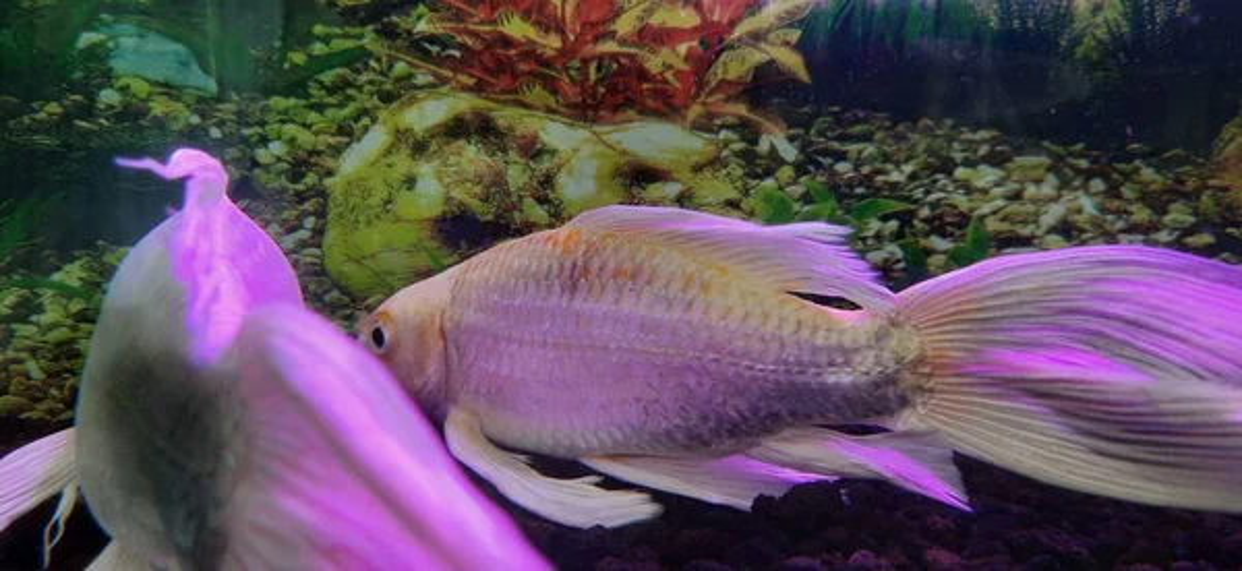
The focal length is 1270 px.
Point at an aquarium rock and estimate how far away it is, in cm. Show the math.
Pixel: (150, 56)
Edges: (87, 32), (218, 85)
Apparent size = √((218 − 87)² + (85 − 32)²) = 141 px
Real size ≈ 5.5 cm
Depth = focal length × real size ÷ apparent size = 1270 × 5.5 ÷ 141 = 49.5 cm
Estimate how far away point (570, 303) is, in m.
0.460
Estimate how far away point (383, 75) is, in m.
0.513
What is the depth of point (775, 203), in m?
0.515
